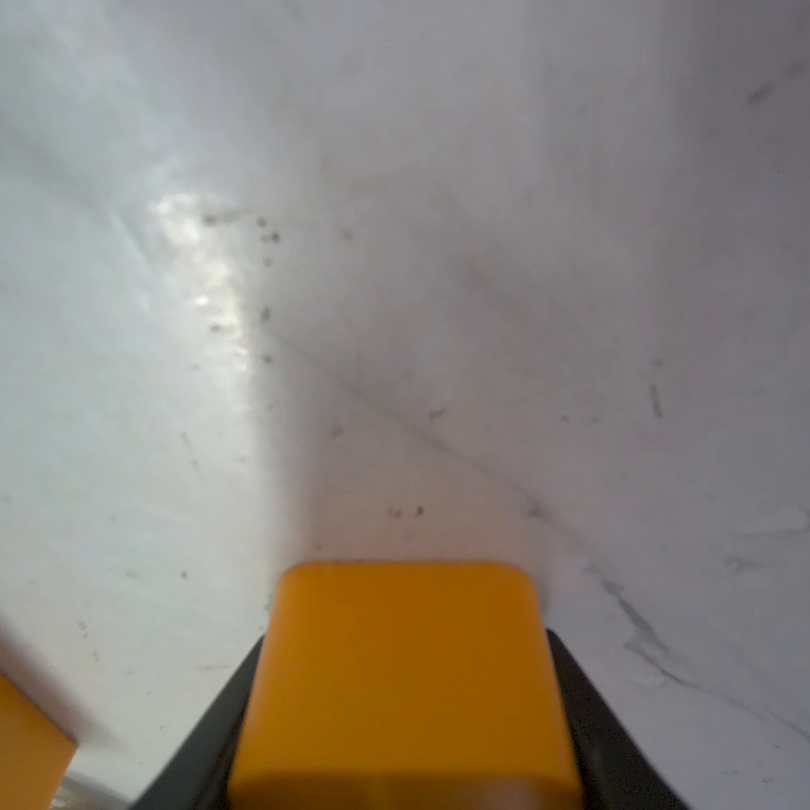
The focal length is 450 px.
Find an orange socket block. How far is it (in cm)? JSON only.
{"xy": [403, 688], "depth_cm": 6.7}
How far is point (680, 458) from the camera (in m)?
0.066
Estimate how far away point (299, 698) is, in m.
0.067
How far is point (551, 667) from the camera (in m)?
0.072
